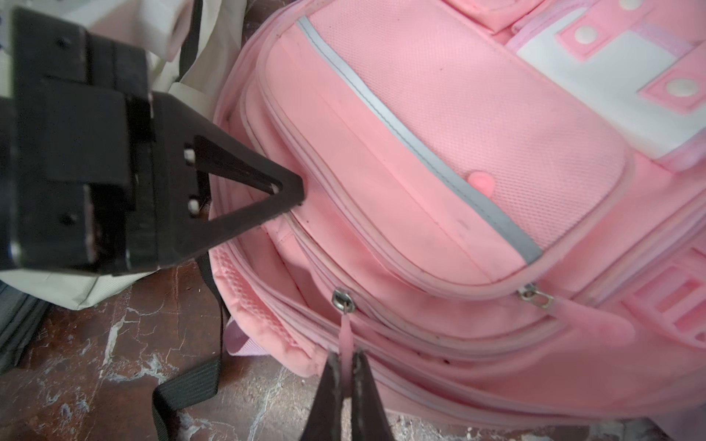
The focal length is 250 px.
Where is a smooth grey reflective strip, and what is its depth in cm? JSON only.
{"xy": [474, 198], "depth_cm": 12.6}
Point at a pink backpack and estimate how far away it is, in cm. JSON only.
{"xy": [489, 135], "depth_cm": 14.1}
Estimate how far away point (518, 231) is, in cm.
11.9
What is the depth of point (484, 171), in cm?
13.4
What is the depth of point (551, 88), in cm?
14.8
